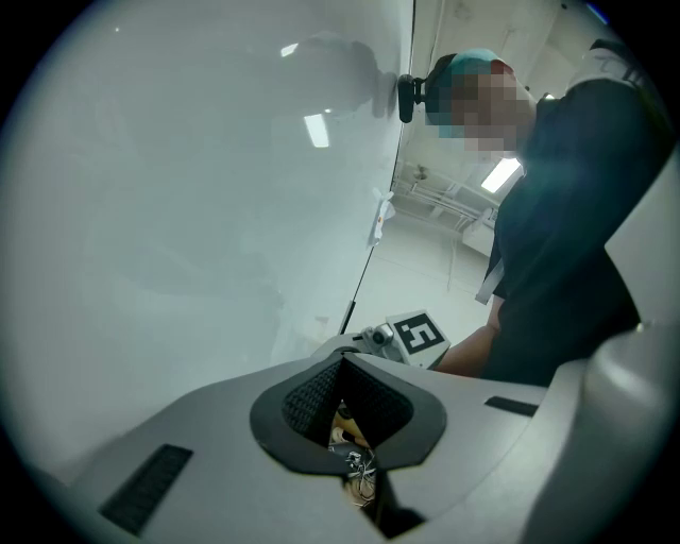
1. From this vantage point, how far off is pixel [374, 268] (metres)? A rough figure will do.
2.40 metres
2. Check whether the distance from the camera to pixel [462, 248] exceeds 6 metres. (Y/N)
N
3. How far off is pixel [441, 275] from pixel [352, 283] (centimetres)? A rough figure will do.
236 centimetres
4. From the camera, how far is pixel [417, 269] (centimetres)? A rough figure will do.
237 centimetres
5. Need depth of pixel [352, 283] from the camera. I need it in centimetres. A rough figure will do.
57 centimetres
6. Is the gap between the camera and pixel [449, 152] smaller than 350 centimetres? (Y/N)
Y
